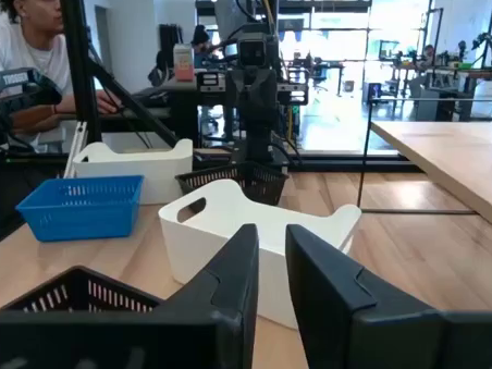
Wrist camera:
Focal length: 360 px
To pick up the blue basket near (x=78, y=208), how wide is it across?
14.7 cm, roughly.
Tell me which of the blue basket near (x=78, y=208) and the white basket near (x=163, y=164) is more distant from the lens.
The white basket, I'd say.
